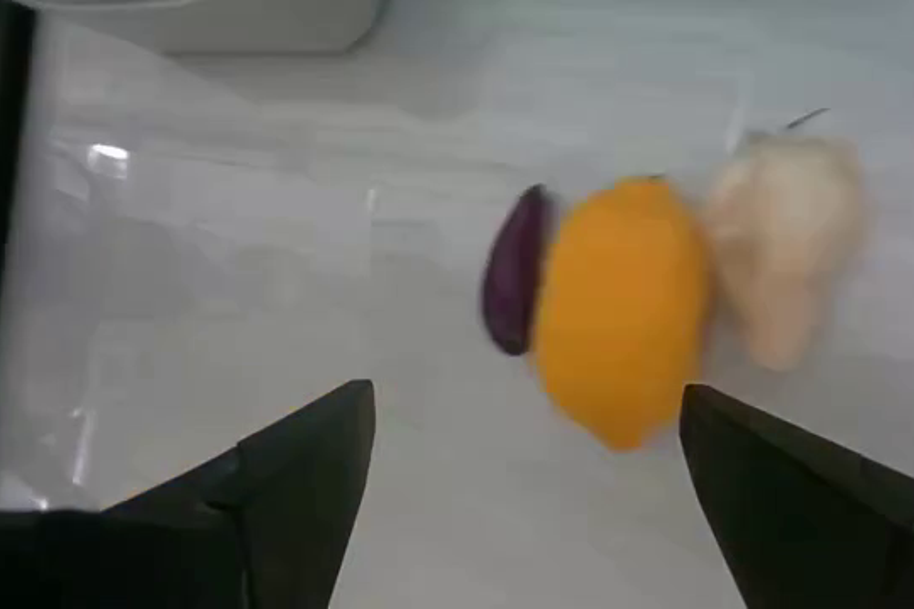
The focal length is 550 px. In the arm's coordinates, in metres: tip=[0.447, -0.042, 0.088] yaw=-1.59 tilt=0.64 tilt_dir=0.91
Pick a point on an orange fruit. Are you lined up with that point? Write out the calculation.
Orange fruit: pixel (618, 308)
Where the gripper would land, going straight down: (607, 377)
Error right in the image ≈ 0.003 m
Error up in the image ≈ 0.018 m
Image right, in the arm's axes = (cos(yaw), sin(yaw)) = (cos(-1.59), sin(-1.59)) = (-0.019, -1.000)
Image up, in the arm's axes = (-sin(yaw), cos(yaw)) = (1.000, -0.019)
Move = error right × image right + error up × image up = 0.003 × (-0.019, -1.000) + 0.018 × (1.000, -0.019) = (0.018, -0.003) m
Goal = tip + move = (0.447, -0.042) + (0.018, -0.003) = (0.465, -0.045) m
Distance to move = √(0.018² + (-0.003)²) = 0.018 m
Lined up (within 0.02 m)? 0.018 < 0.02, so yes
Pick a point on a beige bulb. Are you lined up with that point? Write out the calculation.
Beige bulb: pixel (784, 241)
Where the gripper would land, going straight down: (607, 377)
Error right in the image ≈ 0.041 m
Error up in the image ≈ 0.036 m
Image right, in the arm's axes = (cos(yaw), sin(yaw)) = (cos(-1.59), sin(-1.59)) = (-0.019, -1.000)
Image up, in the arm's axes = (-sin(yaw), cos(yaw)) = (1.000, -0.019)
Move = error right × image right + error up × image up = 0.041 × (-0.019, -1.000) + 0.036 × (1.000, -0.019) = (0.035, -0.042) m
Goal = tip + move = (0.447, -0.042) + (0.035, -0.042) = (0.482, -0.084) m
Distance to move = √(0.035² + (-0.042)²) = 0.055 m
Lined up (within 0.02 m)? 0.055 ≥ 0.02, so no
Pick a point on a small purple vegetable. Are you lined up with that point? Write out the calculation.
Small purple vegetable: pixel (513, 293)
Where the gripper would land, going straight down: (607, 377)
Error right in the image ≈ -0.042 m
Error up in the image ≈ 0.024 m
Image right, in the arm's axes = (cos(yaw), sin(yaw)) = (cos(-1.59), sin(-1.59)) = (-0.019, -1.000)
Image up, in the arm's axes = (-sin(yaw), cos(yaw)) = (1.000, -0.019)
Move = error right × image right + error up × image up = -0.042 × (-0.019, -1.000) + 0.024 × (1.000, -0.019) = (0.025, 0.042) m
Goal = tip + move = (0.447, -0.042) + (0.025, 0.042) = (0.472, 0.000) m
Distance to move = √(0.025² + 0.042²) = 0.049 m
Lined up (within 0.02 m)? 0.049 ≥ 0.02, so no
